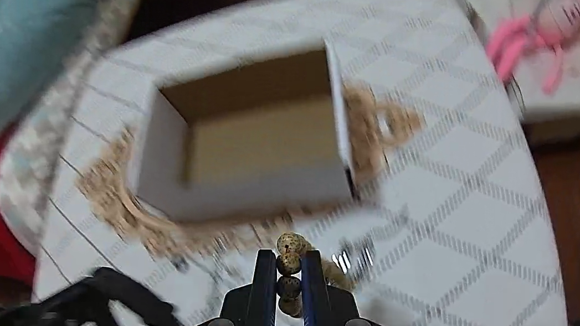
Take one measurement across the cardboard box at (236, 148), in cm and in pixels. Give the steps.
True size ≈ 14.1 cm
Edge pixels: (222, 71), (250, 216)
Size in pixels = √((250 - 222)² + (216 - 71)²) = 148 px
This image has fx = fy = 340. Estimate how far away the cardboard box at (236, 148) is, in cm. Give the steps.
Distance from the camera = focal length × true size / size in pixels = 340 × 14.1 / 148 = 32.4 cm
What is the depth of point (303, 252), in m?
0.13
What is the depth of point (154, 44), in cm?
46.4
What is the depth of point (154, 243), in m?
0.32
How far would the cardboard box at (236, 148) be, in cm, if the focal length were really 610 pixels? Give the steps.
Distance from the camera = focal length × true size / size in pixels = 610 × 14.1 / 148 = 58.1 cm
